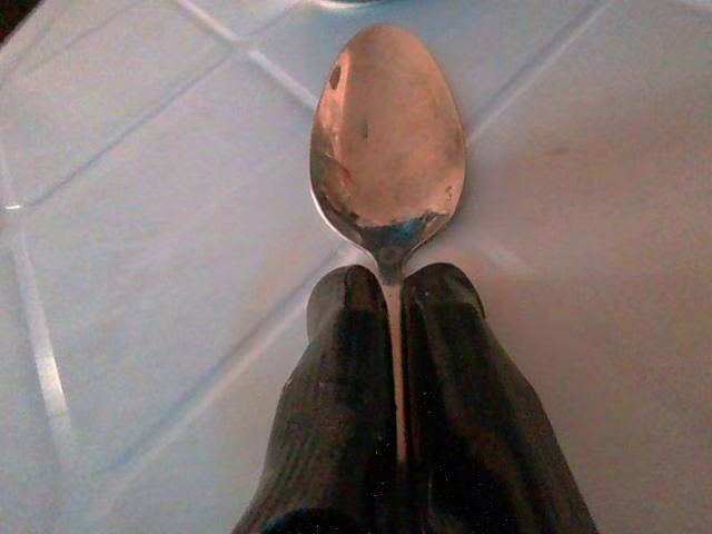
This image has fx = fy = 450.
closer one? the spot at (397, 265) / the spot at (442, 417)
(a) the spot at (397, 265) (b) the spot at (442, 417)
b

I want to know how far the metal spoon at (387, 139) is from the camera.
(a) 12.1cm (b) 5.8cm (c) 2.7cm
a

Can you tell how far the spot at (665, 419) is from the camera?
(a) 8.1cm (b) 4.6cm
a

